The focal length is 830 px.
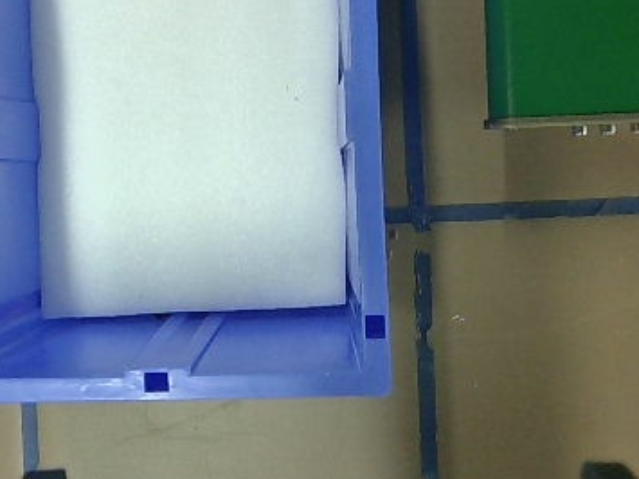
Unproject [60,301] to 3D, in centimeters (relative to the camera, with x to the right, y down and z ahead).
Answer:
(-14.6, 3.5, 46.2)

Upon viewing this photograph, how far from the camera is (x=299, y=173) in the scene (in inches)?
18.08

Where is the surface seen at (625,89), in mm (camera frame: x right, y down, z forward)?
(149, -74, 415)

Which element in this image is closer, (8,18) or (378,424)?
(8,18)

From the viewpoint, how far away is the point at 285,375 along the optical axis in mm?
361

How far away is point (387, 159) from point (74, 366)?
0.703ft

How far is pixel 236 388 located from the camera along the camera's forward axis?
0.361 metres

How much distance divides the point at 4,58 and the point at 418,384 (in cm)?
29.6

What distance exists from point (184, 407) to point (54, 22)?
0.238m

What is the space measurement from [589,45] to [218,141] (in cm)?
19.7

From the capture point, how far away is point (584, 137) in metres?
0.486

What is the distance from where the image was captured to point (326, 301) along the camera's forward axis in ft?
1.524

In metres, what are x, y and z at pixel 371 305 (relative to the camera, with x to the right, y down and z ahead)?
(0.022, 0.028, 0.357)

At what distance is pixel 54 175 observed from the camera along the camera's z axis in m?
0.458

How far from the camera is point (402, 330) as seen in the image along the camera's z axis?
0.497m

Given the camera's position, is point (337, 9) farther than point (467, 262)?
No

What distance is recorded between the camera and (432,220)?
49.1 cm

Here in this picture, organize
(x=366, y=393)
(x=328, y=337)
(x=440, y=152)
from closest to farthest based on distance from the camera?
1. (x=366, y=393)
2. (x=328, y=337)
3. (x=440, y=152)

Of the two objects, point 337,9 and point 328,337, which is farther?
point 337,9

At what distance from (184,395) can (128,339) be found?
3.07 inches

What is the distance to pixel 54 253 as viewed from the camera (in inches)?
18.13

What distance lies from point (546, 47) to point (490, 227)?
4.62 inches

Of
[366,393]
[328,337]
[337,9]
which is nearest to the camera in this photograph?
[366,393]
